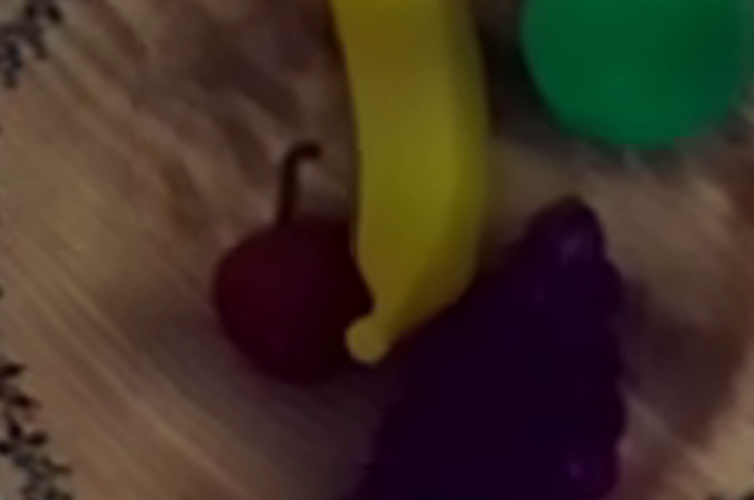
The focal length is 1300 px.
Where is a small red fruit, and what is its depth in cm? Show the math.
Position in the image: (285, 281)
Opposite edges: (215, 302), (348, 247)
Span in the image = sqrt((348 - 215)^2 + (302 - 247)^2) = 144 px
Physical span: about 3.9 cm
Distance = focal length * physical span / span in the image = 1300 * 3.9 / 144 = 35.2 cm
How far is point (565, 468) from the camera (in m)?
0.331
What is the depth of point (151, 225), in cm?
39.2
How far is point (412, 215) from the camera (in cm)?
34.0
